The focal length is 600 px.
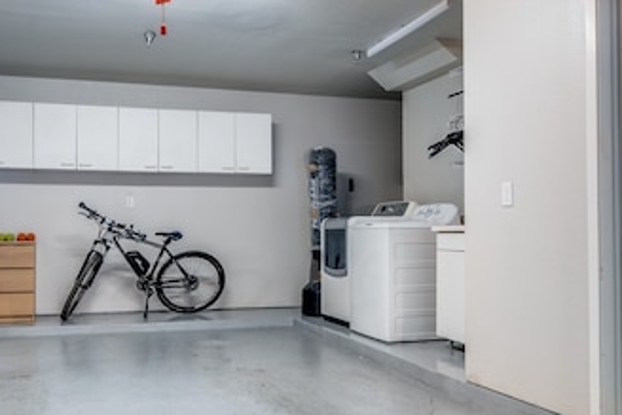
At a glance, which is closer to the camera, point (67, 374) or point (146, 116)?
point (67, 374)

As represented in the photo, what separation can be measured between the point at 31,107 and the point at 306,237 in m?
3.20

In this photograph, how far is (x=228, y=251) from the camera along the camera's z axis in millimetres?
6552

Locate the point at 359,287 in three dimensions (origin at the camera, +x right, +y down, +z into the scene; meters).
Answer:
(0.36, 0.63, 4.78)

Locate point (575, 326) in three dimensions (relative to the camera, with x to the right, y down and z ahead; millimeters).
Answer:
(1070, 494, 2576)

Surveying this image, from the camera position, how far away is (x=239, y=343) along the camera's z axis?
486cm

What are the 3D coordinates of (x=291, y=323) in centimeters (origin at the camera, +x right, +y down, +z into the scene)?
(-21, 112, 577)

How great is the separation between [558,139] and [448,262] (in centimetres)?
148

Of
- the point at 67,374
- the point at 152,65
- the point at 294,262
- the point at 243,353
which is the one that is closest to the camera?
the point at 67,374

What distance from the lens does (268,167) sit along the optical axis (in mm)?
6373

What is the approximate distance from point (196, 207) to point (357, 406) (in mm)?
3765

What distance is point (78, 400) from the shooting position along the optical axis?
3.09 m

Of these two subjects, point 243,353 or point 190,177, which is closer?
point 243,353

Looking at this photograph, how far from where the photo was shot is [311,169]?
21.4 feet

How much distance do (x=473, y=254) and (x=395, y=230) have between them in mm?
1270

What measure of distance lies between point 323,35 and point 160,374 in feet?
9.52

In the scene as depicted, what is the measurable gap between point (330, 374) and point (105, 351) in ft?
5.85

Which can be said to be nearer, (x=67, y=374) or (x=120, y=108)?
(x=67, y=374)

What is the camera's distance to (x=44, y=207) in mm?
5872

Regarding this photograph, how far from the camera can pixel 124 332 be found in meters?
5.23

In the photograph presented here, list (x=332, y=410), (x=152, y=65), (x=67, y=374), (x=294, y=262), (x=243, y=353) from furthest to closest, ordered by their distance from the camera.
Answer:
(x=294, y=262) > (x=152, y=65) > (x=243, y=353) > (x=67, y=374) > (x=332, y=410)

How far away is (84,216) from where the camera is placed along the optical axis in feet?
19.7

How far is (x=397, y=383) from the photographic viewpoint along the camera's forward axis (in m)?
3.63
